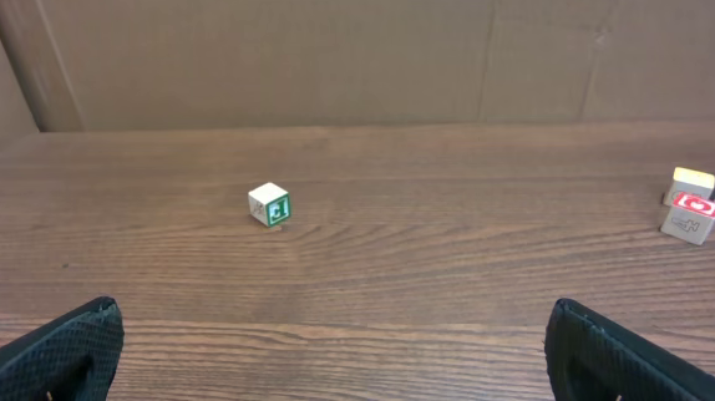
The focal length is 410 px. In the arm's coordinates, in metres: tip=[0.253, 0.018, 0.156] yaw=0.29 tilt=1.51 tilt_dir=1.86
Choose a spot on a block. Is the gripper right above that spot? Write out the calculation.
Block: pixel (268, 197)
Going straight down, the gripper lands: below the picture
Offset right in the picture ≈ -0.064 m
Offset up in the picture ≈ 0.268 m
Picture right, in the arm's axes = (cos(yaw), sin(yaw)) = (cos(0.29), sin(0.29)) = (0.958, 0.286)
Picture up, in the arm's axes = (-sin(yaw), cos(yaw)) = (-0.286, 0.958)
Move = offset right × picture right + offset up × picture up = -0.064 × (0.958, 0.286) + 0.268 × (-0.286, 0.958) = (-0.138, 0.238) m
Goal = tip + move = (0.253, 0.018) + (-0.138, 0.238) = (0.115, 0.256) m
Length of the move = √((-0.138)² + 0.238²) = 0.275 m
Lined up (within 0.02 m)? 0.275 ≥ 0.02, so no
